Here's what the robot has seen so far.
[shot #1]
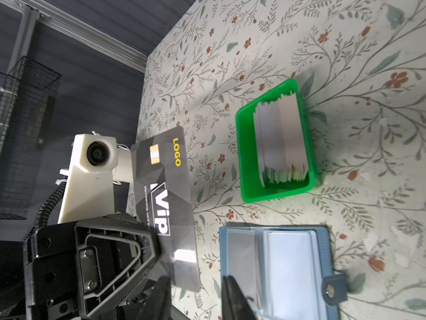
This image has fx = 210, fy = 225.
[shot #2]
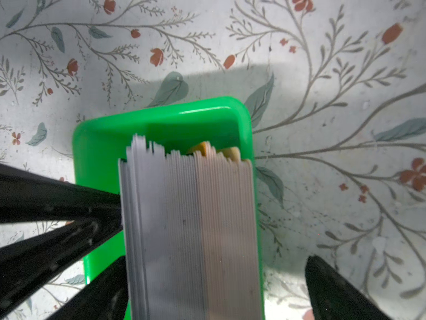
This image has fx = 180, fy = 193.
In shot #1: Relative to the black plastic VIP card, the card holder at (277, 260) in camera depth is farther.
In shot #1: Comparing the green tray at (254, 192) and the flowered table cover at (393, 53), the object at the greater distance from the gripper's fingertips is the flowered table cover.
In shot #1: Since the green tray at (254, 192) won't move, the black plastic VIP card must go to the right in the image to meet it.
